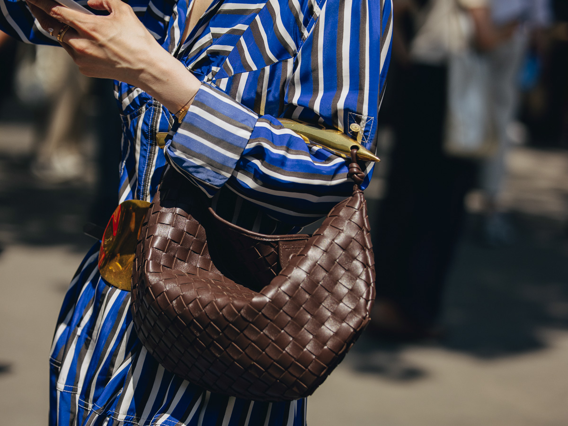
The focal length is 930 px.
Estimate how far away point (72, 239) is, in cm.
418.6
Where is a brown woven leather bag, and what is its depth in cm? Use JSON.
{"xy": [258, 315], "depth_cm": 116.1}
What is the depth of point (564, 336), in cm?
335.3
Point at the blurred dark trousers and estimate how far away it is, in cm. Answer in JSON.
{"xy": [421, 198], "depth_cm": 301.9}
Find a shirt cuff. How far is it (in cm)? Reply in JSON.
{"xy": [211, 137], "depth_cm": 123.0}
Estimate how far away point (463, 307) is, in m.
3.61
